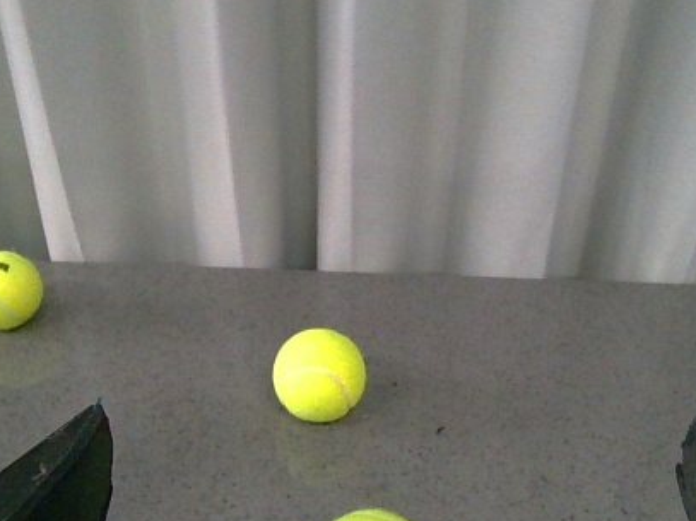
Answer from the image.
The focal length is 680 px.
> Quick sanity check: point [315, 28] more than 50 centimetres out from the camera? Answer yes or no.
yes
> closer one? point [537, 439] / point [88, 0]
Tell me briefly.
point [537, 439]
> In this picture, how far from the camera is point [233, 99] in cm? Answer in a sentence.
It's roughly 60.6 centimetres from the lens.
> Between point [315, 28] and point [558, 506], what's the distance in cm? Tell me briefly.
roughly 43.4 centimetres
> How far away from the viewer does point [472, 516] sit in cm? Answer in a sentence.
Point [472, 516] sits about 42.8 centimetres away.
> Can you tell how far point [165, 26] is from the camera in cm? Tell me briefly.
60.2 centimetres.
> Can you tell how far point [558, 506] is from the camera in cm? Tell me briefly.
Roughly 43.7 centimetres from the viewpoint.
